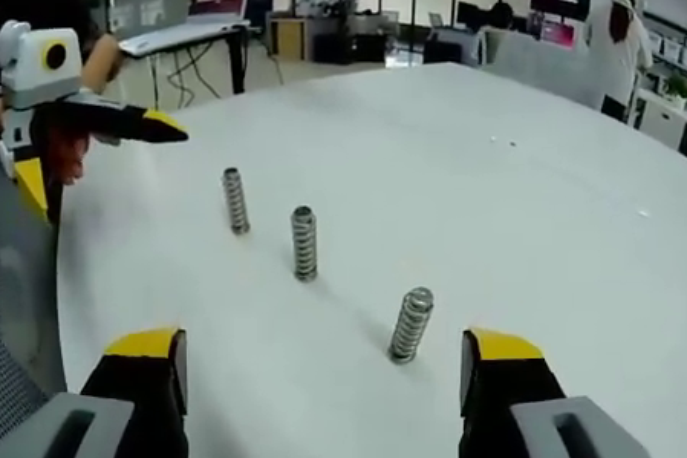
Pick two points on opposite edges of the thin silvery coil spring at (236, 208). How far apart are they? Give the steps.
Actual size ≈ 5.6 cm
Endpoints: (229, 169), (241, 233)
Size in pixels = √((241 - 229)² + (233 - 169)²) = 65 px
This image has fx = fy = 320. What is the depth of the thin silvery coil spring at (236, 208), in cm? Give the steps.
Distance from the camera = focal length · actual size / size in pixels = 320 · 5.6 / 65 = 27.6 cm
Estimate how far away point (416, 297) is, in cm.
14.9
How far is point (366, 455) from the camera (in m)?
0.12
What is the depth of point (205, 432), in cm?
13.0
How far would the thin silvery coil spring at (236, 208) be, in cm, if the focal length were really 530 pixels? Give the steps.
Distance from the camera = focal length · actual size / size in pixels = 530 · 5.6 / 65 = 45.7 cm
